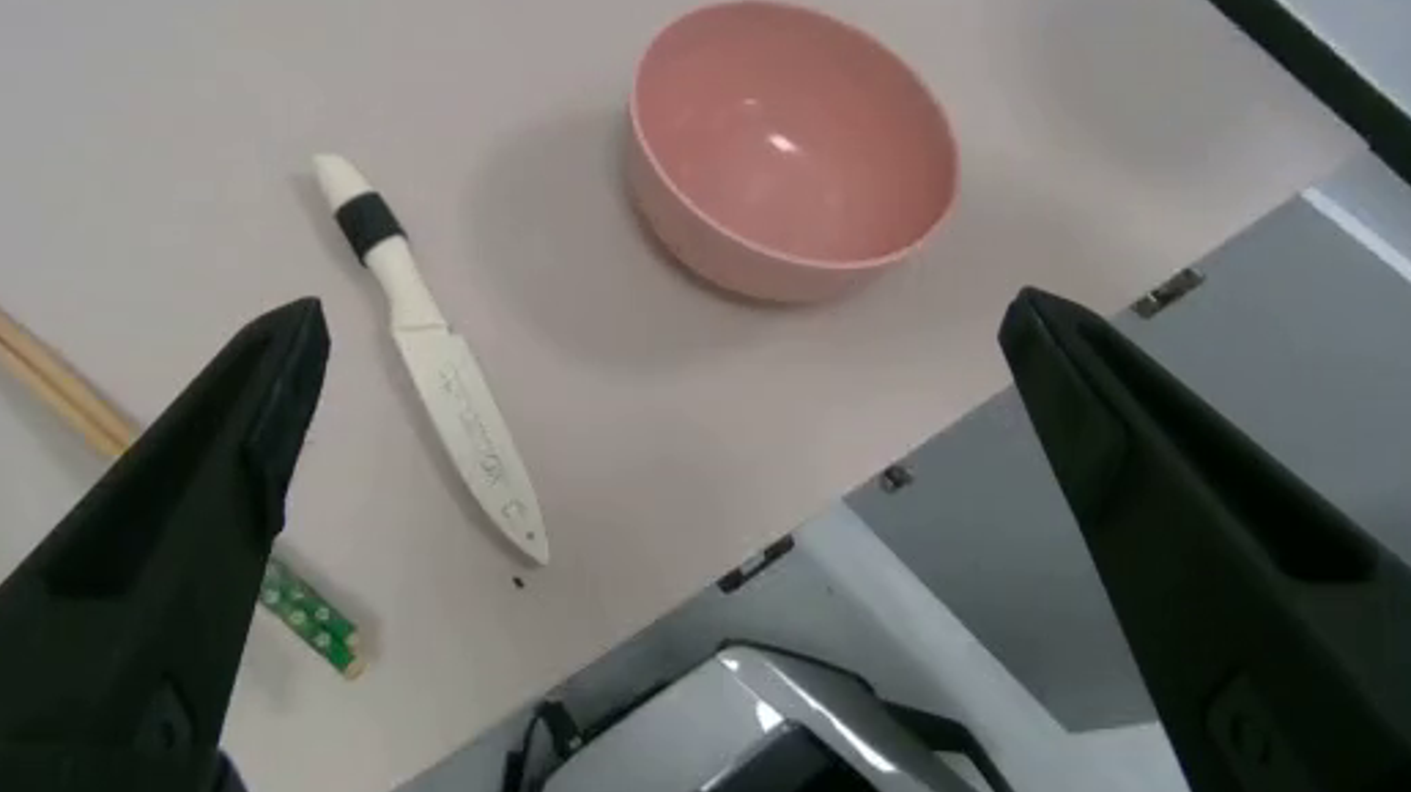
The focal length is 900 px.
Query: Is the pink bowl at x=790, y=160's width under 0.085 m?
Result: no
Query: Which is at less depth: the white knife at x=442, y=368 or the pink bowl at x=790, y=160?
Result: the white knife
